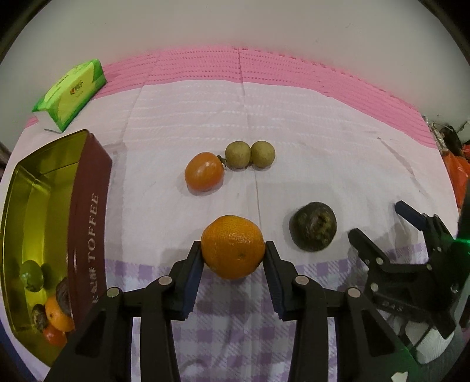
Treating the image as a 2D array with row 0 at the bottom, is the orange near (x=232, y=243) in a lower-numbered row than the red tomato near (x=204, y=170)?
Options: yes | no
yes
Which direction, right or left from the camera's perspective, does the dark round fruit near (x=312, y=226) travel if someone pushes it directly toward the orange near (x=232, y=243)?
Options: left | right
left
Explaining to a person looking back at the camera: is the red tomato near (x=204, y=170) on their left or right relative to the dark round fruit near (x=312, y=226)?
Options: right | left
right
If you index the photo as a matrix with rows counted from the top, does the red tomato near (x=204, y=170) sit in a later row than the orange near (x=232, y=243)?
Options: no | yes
no
